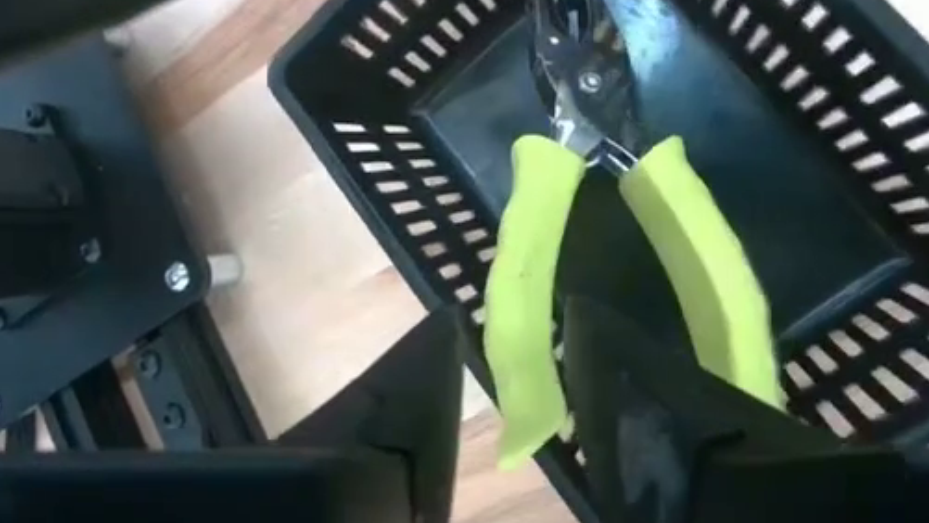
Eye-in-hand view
- Find the pliers. Give the pixel, then the depth in centimetres.
- 538,230, 13.5 centimetres
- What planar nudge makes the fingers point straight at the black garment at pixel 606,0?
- black garment not found
